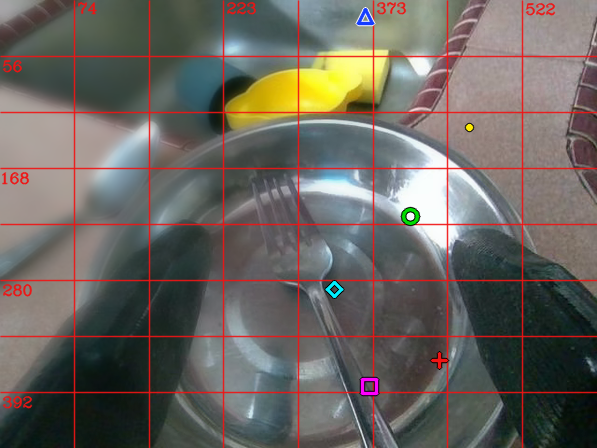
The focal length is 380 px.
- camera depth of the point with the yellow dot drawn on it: 19.3 cm
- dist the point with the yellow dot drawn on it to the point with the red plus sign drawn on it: 12.4 cm
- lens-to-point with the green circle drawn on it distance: 15.3 cm
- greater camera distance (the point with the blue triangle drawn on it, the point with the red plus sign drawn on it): the point with the blue triangle drawn on it
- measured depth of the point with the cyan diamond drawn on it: 14.5 cm
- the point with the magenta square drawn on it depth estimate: 12.5 cm
